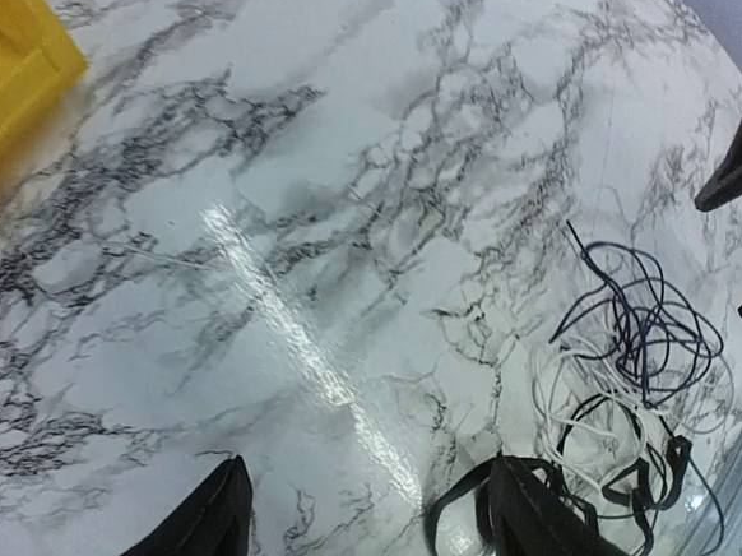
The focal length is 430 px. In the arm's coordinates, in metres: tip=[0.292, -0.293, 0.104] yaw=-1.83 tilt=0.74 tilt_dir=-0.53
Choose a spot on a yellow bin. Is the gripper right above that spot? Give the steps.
Yellow bin: pixel (14, 58)
Going straight down, the gripper lands at: (322, 434)
Error right in the picture ≈ -0.205 m
Error up in the picture ≈ 0.202 m
Picture right, in the arm's axes = (cos(yaw), sin(yaw)) = (cos(-1.83), sin(-1.83)) = (-0.256, -0.967)
Picture up, in the arm's axes = (-sin(yaw), cos(yaw)) = (0.967, -0.256)
Move = error right * picture right + error up * picture up = -0.205 * (-0.256, -0.967) + 0.202 * (0.967, -0.256) = (0.248, 0.147) m
New position = tip + move = (0.292, -0.293) + (0.248, 0.147) = (0.540, -0.146) m
Length of the move = sqrt(0.248^2 + 0.147^2) = 0.288 m
Lined up (within 0.02 m)? 0.288 >= 0.02, so no
